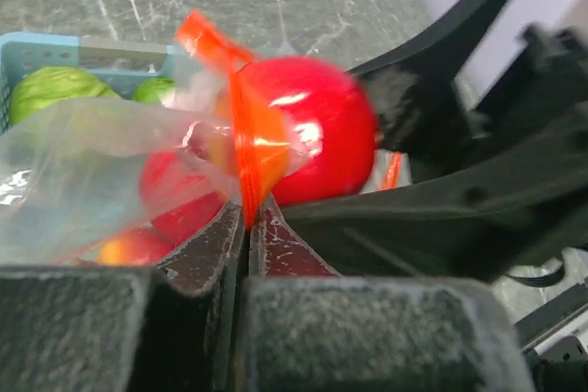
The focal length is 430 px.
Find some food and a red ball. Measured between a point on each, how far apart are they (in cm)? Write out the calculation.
Food: pixel (52, 84), depth ≈ 33.8 cm
Red ball: pixel (328, 108), depth ≈ 16.5 cm
Difference across the image ≈ 20.1 cm
Depth difference = 33.8 - 16.5 = 17.3 cm
Distance = √(difference across the image² + depth difference²) = √(20.1² + 17.3²) = 26.5 cm
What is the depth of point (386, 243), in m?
0.153
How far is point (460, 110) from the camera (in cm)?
20.3
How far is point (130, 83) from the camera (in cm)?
43.3
